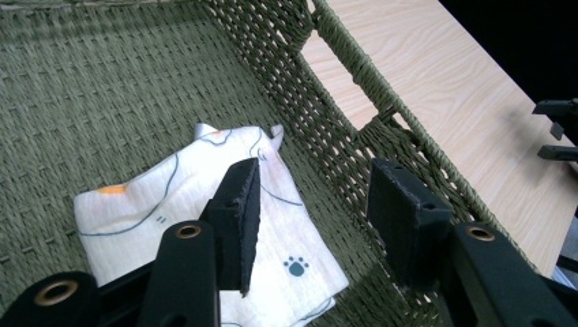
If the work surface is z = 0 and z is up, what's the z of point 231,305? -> 1.9 cm
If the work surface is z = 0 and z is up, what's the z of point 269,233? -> 2.1 cm
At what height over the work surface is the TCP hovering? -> 13.5 cm
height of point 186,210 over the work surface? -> 2.1 cm
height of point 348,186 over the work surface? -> 2.9 cm
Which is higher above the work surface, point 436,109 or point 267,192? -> point 267,192
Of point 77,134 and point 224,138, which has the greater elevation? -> point 224,138
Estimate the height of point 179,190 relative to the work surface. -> 2.7 cm
